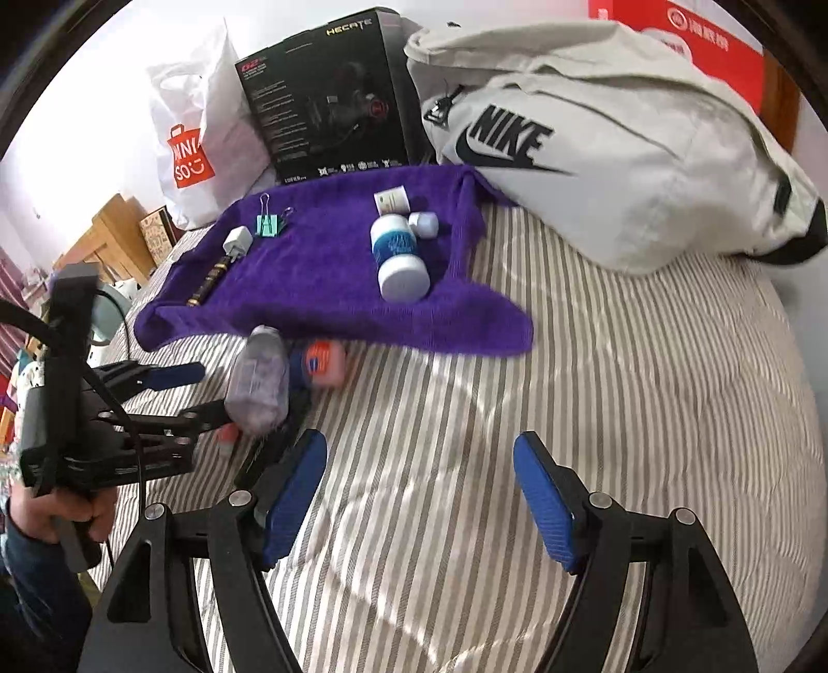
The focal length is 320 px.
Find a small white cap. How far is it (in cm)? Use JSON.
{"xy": [403, 276], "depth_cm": 21.3}
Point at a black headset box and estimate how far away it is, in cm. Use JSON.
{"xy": [331, 97], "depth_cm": 29.0}
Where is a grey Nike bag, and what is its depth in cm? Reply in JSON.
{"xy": [636, 155], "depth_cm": 14.2}
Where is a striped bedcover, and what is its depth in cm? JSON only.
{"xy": [665, 384], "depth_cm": 16.9}
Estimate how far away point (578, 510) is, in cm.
6.9
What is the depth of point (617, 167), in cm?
15.9
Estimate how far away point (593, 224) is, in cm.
20.7
